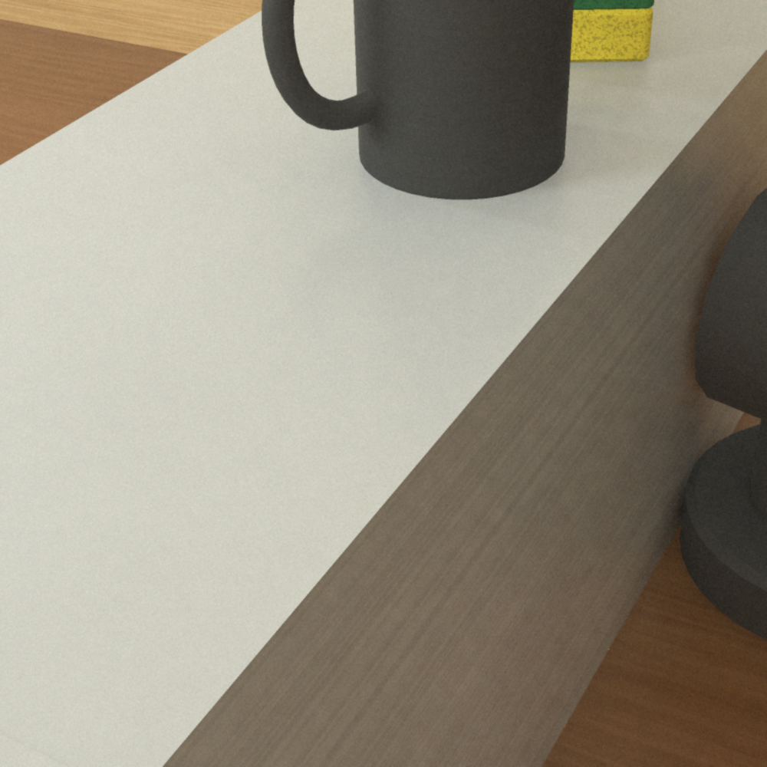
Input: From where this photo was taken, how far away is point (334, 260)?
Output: 0.425 metres.
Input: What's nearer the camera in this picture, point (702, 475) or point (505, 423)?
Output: Point (505, 423).
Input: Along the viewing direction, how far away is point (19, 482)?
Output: 0.340 metres.
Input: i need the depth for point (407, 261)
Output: 0.423 metres.
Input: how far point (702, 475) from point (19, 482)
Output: 0.383 metres.
